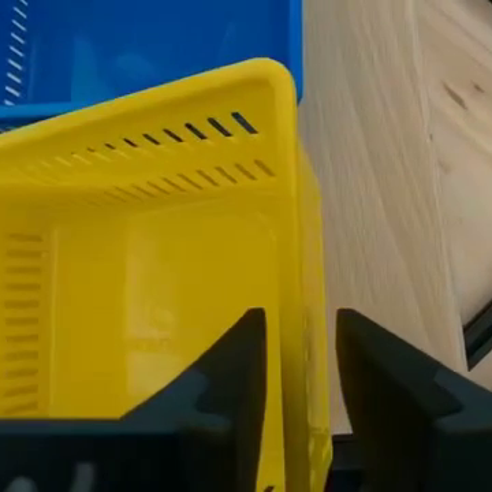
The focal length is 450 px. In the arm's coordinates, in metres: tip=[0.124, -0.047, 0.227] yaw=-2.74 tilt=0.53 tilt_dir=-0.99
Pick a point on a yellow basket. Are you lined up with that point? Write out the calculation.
Yellow basket: at (93, 234)
Where the gripper would land: (306, 324)
Gap right in the picture ≈ -0.096 m
Gap up in the picture ≈ 0.038 m
Picture right, in the arm's axes = (cos(yaw), sin(yaw)) = (cos(-2.74), sin(-2.74)) = (-0.920, -0.391)
Picture up, in the arm's axes = (-sin(yaw), cos(yaw)) = (0.391, -0.920)
Move = gap right * picture right + gap up * picture up = -0.096 * (-0.920, -0.391) + 0.038 * (0.391, -0.920) = (0.103, 0.003) m
Goal = tip + move = (0.124, -0.047) + (0.103, 0.003) = (0.227, -0.044) m
Length of the move = sqrt(0.103^2 + 0.003^2) = 0.103 m
Lined up (within 0.02 m)? 0.103 >= 0.02, so no
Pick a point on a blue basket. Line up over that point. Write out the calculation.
Blue basket: at (14, 62)
Where the gripper would land: (306, 324)
Gap right in the picture ≈ -0.140 m
Gap up in the picture ≈ 0.123 m
Picture right, in the arm's axes = (cos(yaw), sin(yaw)) = (cos(-2.74), sin(-2.74)) = (-0.920, -0.391)
Picture up, in the arm's axes = (-sin(yaw), cos(yaw)) = (0.391, -0.920)
Move = gap right * picture right + gap up * picture up = -0.140 * (-0.920, -0.391) + 0.123 * (0.391, -0.920) = (0.177, -0.058) m
Goal = tip + move = (0.124, -0.047) + (0.177, -0.058) = (0.301, -0.105) m
Length of the move = sqrt(0.177^2 + (-0.058)^2) = 0.186 m
Lined up before moving (within 0.02 m)? 0.186 >= 0.02, so no
